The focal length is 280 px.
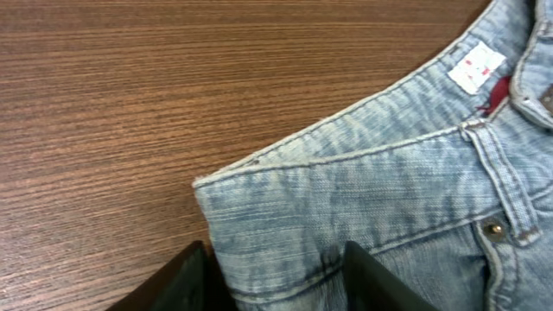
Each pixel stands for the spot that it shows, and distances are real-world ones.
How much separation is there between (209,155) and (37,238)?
0.216 ft

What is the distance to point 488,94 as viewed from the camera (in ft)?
0.50

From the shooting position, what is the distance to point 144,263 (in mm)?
99

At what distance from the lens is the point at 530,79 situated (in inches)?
6.07

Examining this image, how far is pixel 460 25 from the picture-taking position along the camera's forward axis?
0.19 m

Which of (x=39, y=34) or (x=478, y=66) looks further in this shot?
(x=478, y=66)

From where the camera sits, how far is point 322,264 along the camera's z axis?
0.10 meters

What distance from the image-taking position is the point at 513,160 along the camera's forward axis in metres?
0.13

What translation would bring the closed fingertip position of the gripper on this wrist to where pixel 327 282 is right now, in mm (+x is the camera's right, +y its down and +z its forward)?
(19, 12, 5)

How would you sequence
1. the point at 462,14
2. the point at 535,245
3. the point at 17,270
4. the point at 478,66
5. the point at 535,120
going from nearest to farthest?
the point at 17,270 < the point at 535,245 < the point at 535,120 < the point at 478,66 < the point at 462,14

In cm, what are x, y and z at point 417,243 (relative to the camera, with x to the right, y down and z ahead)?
(5.8, 3.6, 11.4)

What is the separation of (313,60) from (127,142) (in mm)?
101

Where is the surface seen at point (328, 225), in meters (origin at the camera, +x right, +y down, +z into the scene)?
(0.020, 0.027, 0.109)

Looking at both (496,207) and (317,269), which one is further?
(496,207)

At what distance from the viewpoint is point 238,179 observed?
4.24 inches

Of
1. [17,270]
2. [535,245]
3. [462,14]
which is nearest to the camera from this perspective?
[17,270]

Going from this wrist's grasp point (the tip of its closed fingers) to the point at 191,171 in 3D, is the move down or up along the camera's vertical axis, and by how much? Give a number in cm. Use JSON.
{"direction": "up", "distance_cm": 2.7}

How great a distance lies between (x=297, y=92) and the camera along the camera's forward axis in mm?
143

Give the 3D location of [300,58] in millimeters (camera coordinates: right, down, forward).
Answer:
(13, -53, 152)

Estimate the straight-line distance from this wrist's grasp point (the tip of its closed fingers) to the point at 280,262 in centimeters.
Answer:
0.6

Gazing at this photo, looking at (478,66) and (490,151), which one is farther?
(478,66)

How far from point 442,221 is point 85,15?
19.3 centimetres

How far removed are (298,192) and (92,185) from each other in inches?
3.11

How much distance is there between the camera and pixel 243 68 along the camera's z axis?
0.467ft

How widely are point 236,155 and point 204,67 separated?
49 millimetres

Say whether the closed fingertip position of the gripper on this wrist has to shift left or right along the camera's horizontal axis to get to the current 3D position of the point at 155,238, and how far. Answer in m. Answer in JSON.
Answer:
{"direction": "left", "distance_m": 0.044}

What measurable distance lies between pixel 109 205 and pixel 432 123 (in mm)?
150
